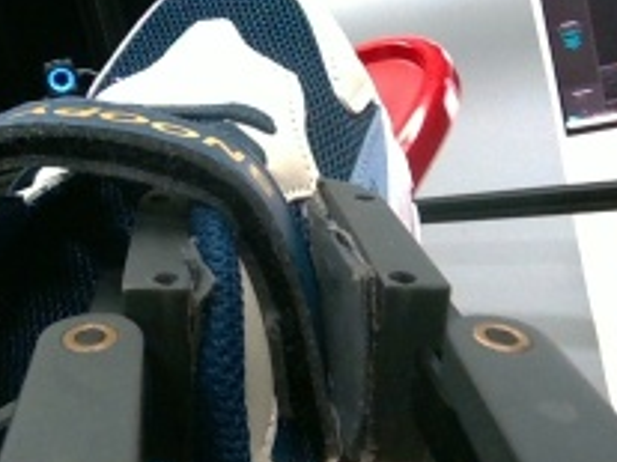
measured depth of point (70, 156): 8.3 cm.
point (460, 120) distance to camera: 167.9 cm.
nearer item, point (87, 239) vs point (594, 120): Point (87, 239).
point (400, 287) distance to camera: 7.7 cm.
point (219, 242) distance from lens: 8.8 cm.
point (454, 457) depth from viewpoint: 7.2 cm.
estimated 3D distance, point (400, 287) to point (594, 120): 161.8 cm.
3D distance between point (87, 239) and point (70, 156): 4.1 cm.
